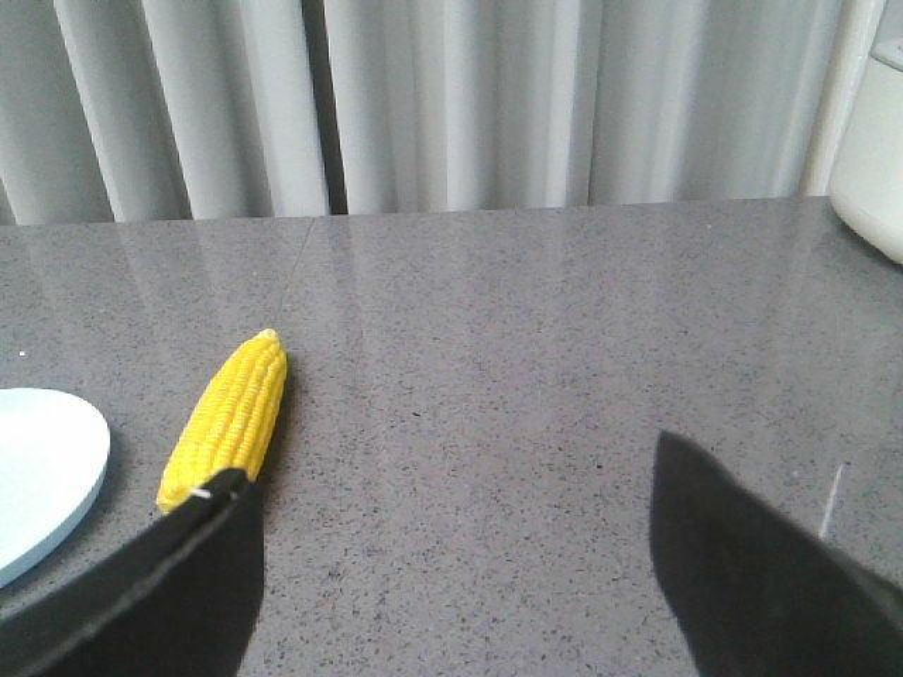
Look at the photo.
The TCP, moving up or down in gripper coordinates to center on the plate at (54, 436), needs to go 15.7 centimeters down.
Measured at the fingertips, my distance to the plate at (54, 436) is 42.6 centimeters.
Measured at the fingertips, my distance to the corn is 30.4 centimeters.
